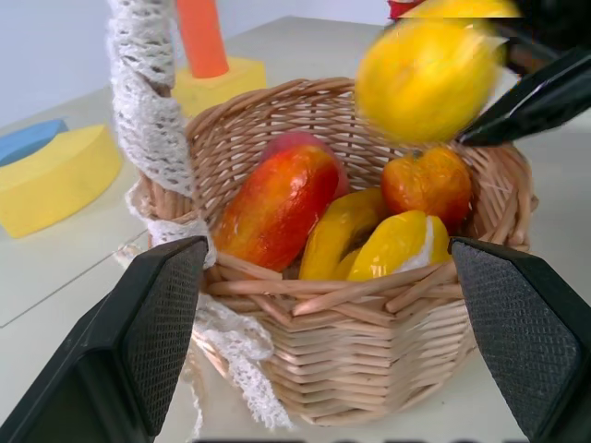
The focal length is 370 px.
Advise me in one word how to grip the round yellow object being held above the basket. Gently
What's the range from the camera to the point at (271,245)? 21.0cm.
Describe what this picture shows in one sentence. A wicker basket with a lace-wrapped handle holds several red, orange and yellow fruits on a light surface, while a black gripper holds a blurry yellow object above it and yellow, blue and orange shapes sit behind.
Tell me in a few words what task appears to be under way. Moving fruit in or out of a basket
